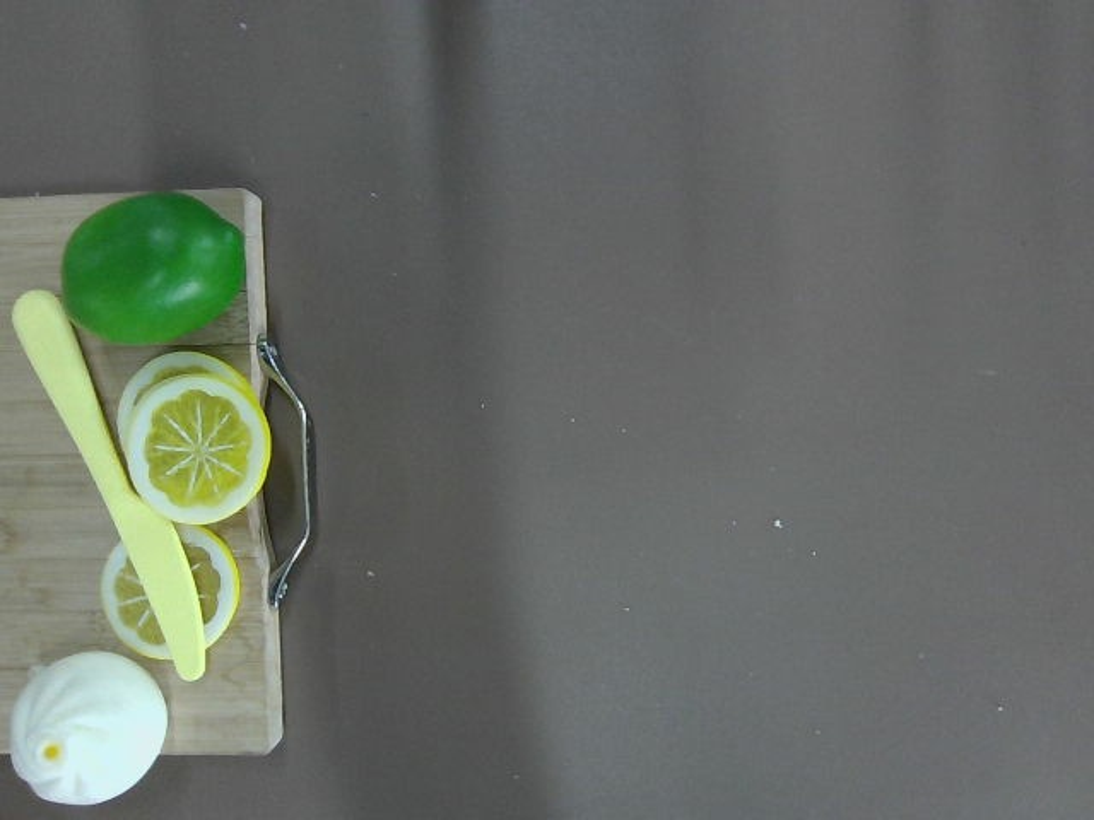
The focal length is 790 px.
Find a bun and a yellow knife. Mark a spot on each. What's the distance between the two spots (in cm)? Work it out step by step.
Bun: pixel (86, 732), depth ≈ 30.2 cm
Yellow knife: pixel (105, 477), depth ≈ 32.3 cm
Gap across the image ≈ 9.6 cm
Depth gap = 32.3 − 30.2 = 2.1 cm
Distance = √(gap across the image² + depth gap²) = √(9.6² + 2.1²) = 9.8 cm
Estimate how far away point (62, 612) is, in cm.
33.6
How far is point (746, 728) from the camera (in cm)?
34.1
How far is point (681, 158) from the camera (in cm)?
33.3
